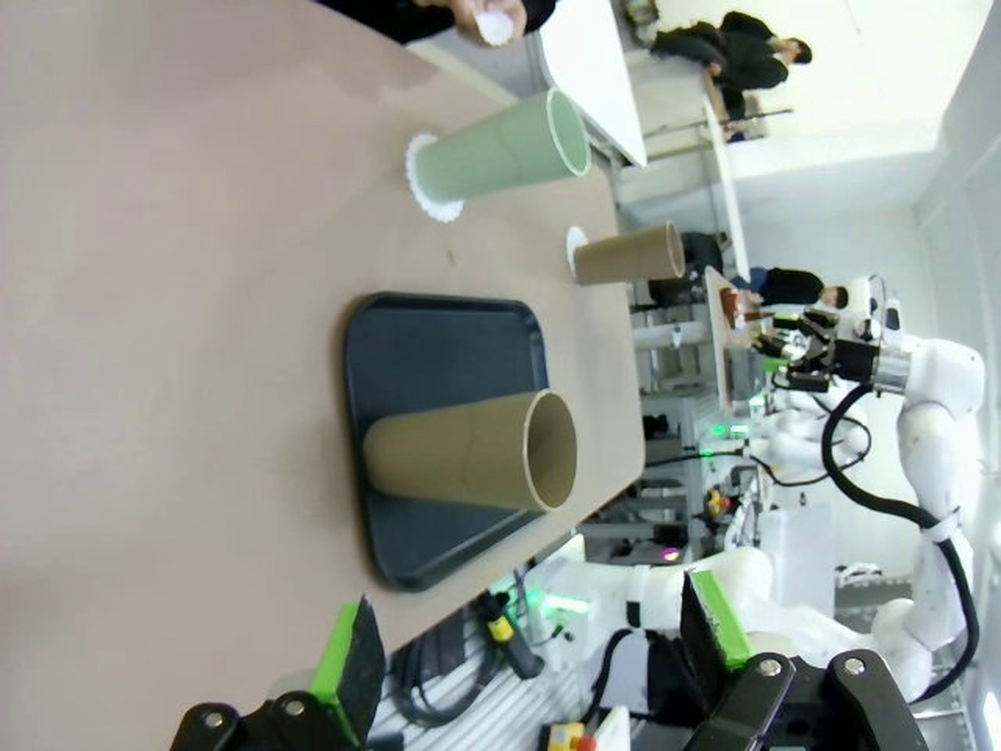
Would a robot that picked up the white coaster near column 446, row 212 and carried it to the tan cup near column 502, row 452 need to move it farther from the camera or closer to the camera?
closer
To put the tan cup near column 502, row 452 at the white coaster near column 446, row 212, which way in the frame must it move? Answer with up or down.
up
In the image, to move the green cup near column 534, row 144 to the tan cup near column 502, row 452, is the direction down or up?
down
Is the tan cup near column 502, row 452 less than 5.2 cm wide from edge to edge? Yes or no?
no
